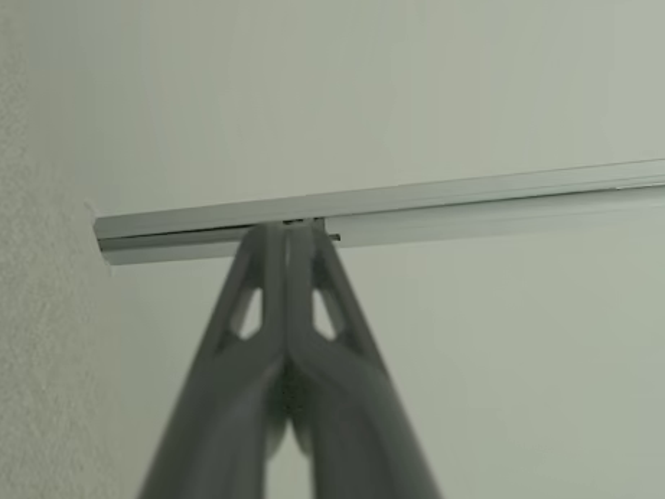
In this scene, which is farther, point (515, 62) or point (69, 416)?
point (515, 62)

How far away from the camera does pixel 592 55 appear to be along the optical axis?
674 millimetres

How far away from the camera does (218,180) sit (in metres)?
0.74

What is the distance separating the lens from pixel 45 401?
1.107 ft

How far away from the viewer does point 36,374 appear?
0.33 meters

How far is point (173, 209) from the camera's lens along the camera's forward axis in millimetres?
753

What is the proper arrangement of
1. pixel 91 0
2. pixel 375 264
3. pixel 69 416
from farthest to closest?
pixel 375 264 → pixel 91 0 → pixel 69 416

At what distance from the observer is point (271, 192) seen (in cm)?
73.1

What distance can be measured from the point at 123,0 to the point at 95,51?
0.06m

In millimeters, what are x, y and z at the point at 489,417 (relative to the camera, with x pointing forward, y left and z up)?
(884, -191, -202)

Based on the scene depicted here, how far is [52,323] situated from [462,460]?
68.0cm

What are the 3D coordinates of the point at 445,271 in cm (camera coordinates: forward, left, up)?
(78.6, -12.4, -2.3)

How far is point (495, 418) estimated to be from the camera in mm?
884

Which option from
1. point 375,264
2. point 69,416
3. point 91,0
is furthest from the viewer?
point 375,264

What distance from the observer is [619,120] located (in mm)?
705

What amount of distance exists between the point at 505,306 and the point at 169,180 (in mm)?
394

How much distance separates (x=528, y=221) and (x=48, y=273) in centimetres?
52.7

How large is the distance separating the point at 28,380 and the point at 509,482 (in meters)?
0.75

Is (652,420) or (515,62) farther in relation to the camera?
(652,420)

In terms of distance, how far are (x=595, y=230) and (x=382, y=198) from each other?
0.757 feet

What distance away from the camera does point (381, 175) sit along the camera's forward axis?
72.9 cm

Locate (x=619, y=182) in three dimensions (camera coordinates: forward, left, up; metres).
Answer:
(0.734, -0.295, 0.070)
